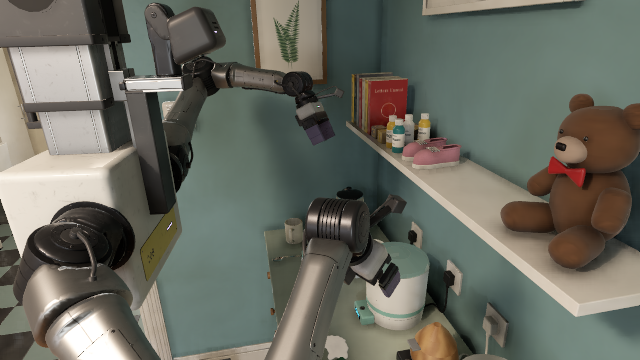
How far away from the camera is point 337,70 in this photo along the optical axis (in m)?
1.689

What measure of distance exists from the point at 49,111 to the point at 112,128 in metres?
0.095

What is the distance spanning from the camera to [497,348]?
1056 mm

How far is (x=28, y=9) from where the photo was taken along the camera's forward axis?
58.0 centimetres

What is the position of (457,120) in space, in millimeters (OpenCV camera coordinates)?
(406, -176, 1144)

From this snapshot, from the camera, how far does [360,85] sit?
143.0cm

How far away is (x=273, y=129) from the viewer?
1.723 m

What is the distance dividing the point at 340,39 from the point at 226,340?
1624 mm

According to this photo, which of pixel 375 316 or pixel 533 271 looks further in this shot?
pixel 375 316

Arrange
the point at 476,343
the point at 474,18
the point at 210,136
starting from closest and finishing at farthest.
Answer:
1. the point at 474,18
2. the point at 476,343
3. the point at 210,136

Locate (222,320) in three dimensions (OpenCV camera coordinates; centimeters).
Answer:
(-50.8, 73.2, 201.8)

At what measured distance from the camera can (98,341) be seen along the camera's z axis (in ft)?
1.470

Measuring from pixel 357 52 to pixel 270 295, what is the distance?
4.195 feet

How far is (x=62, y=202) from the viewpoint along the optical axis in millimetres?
611

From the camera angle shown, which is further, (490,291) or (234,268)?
(234,268)

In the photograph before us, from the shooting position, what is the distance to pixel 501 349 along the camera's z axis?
3.405ft

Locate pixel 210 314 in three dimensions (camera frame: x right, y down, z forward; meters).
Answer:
(-0.563, 0.692, 1.991)

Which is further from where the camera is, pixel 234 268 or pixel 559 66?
pixel 234 268

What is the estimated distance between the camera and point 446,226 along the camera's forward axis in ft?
4.170

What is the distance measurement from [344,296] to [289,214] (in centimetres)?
60.1

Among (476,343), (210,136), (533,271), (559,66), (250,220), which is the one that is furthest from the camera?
(250,220)

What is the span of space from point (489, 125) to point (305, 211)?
1073mm

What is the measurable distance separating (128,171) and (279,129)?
108.7 cm
